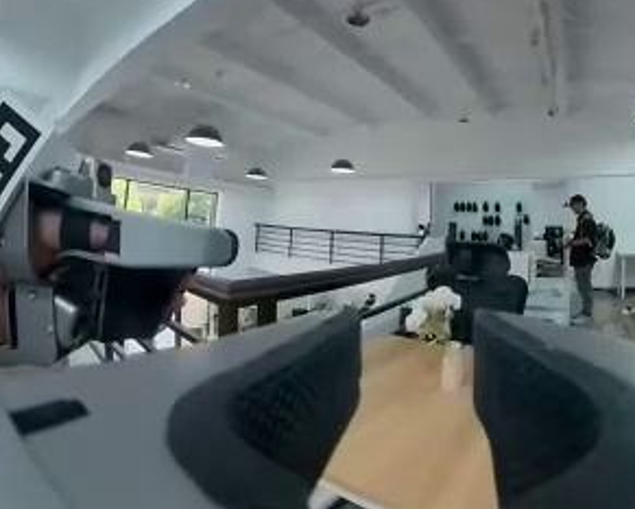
- Compare the depth of pixel 631,16 and pixel 385,29; which is closer to the camera?
- Pixel 631,16
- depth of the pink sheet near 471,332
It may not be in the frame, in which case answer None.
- None
- Is the table near 420,442 more in the foreground than pixel 433,79? True or false? It may not be in the frame, in which case answer None.
- True
- Which of pixel 524,16 and pixel 625,276 is the camera farther from?
- Pixel 625,276
